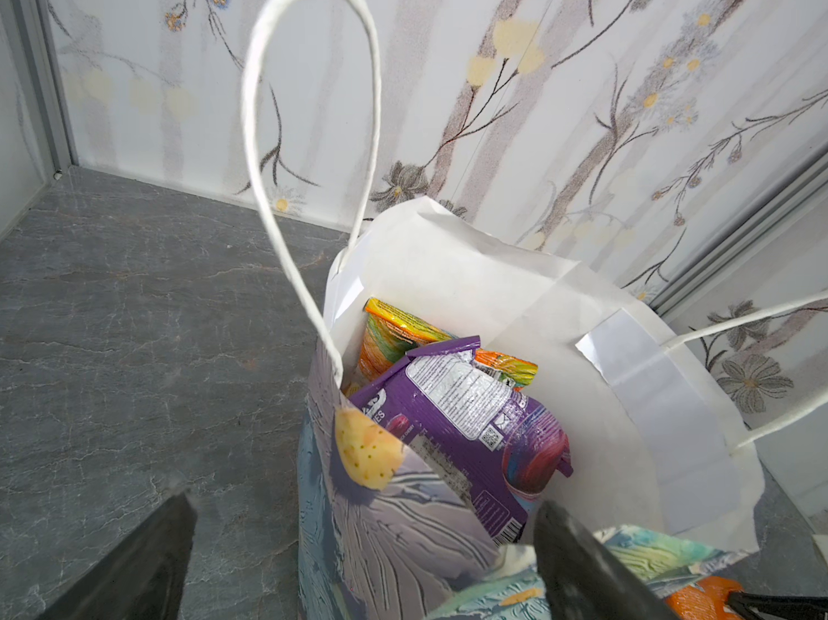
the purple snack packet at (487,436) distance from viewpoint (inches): 9.4
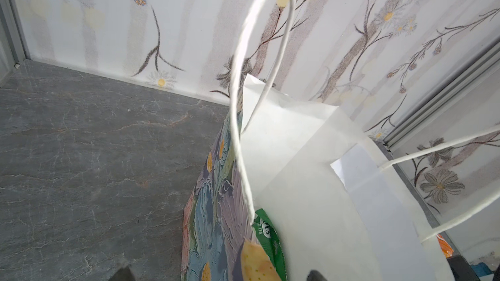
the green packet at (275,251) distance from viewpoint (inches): 12.4
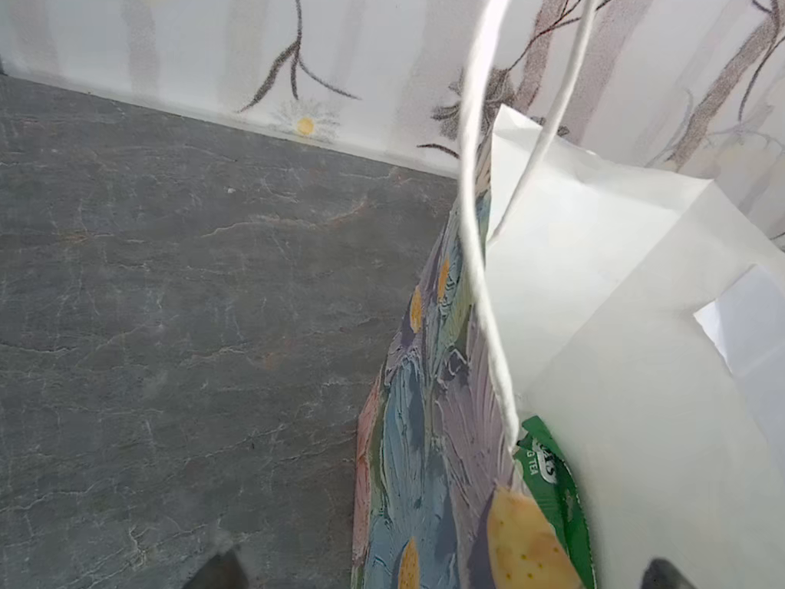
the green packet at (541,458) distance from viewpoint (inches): 13.2
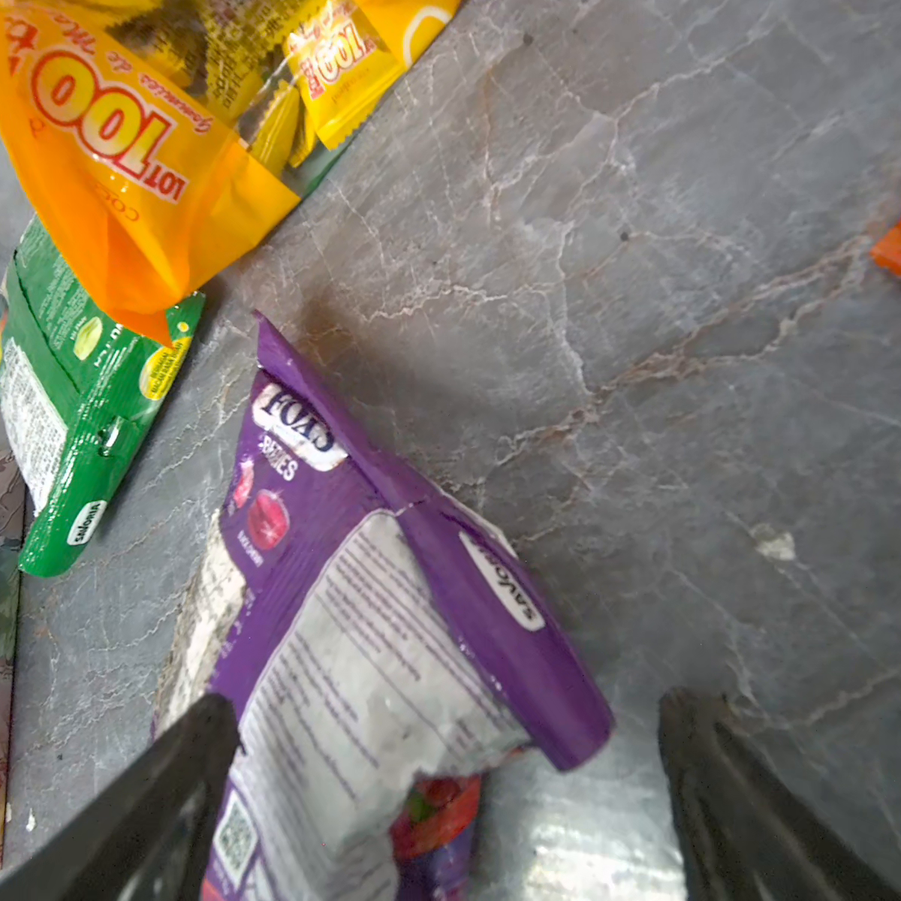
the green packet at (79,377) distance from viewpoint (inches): 7.9
